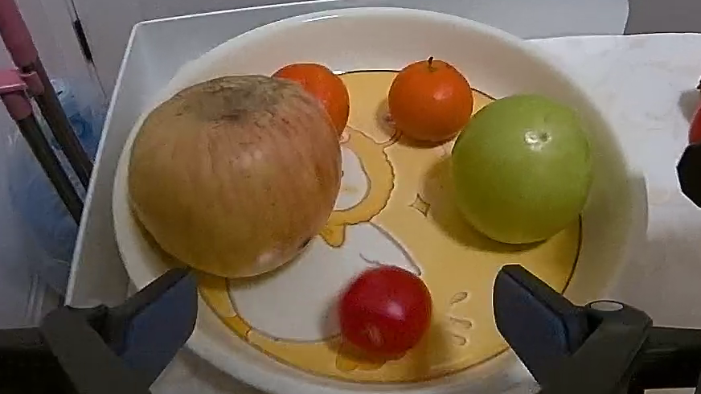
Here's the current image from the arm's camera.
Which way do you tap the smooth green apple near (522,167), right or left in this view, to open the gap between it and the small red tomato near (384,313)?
right
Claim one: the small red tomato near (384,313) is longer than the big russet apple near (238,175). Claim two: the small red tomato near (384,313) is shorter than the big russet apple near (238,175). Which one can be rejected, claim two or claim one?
claim one
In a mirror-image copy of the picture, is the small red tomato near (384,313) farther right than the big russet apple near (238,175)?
no
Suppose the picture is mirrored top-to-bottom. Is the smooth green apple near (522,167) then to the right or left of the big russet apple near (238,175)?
right
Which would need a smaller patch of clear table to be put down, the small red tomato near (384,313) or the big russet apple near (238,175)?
the small red tomato
